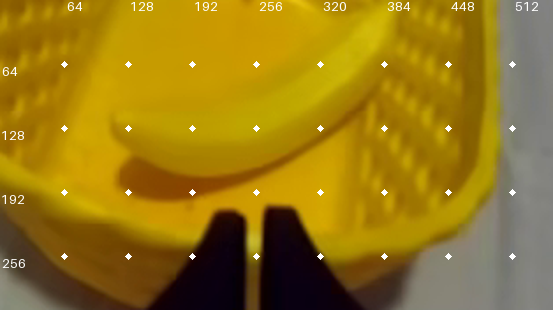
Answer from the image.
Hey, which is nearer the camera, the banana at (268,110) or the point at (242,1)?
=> Looks like the banana at (268,110).
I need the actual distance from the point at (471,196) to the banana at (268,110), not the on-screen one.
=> I get 11.8 centimetres.
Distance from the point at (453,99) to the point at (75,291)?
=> Close to 16.2 centimetres.
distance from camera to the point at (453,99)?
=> Estimated at 24.9 centimetres.
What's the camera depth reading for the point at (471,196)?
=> That's 19.0 centimetres.
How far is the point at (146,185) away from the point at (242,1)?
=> I get 12.0 centimetres.
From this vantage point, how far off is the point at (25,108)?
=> Approximately 25.7 centimetres.
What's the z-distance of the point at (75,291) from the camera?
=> Roughly 25.5 centimetres.
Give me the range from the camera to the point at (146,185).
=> Depth: 28.6 centimetres.
